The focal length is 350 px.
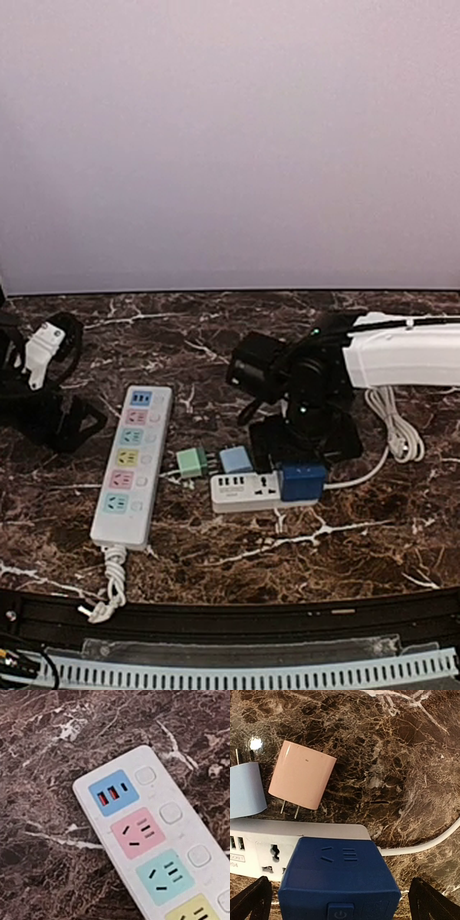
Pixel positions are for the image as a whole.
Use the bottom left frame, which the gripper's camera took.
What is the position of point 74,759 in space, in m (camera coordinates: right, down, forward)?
(-0.042, -0.046, 0.357)

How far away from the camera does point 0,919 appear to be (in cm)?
29.9

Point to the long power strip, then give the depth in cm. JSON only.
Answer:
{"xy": [194, 917], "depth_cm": 24.4}

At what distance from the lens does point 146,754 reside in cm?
31.0

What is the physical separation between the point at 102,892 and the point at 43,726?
196mm

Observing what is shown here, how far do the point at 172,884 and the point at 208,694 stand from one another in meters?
0.222

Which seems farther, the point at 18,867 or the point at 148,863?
the point at 18,867

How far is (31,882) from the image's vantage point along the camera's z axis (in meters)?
0.309

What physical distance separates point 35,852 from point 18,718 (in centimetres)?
16.7

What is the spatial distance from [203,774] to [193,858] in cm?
9.8

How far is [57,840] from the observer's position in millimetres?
322

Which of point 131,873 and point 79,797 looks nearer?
point 131,873

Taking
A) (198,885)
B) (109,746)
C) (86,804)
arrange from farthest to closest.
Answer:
(109,746), (86,804), (198,885)

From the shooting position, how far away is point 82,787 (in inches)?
12.07

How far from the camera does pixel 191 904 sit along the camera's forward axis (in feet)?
0.814

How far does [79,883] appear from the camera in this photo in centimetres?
30.1

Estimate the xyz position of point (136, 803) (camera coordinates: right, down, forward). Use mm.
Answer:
(17, -1, 291)

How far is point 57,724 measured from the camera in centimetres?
38.1
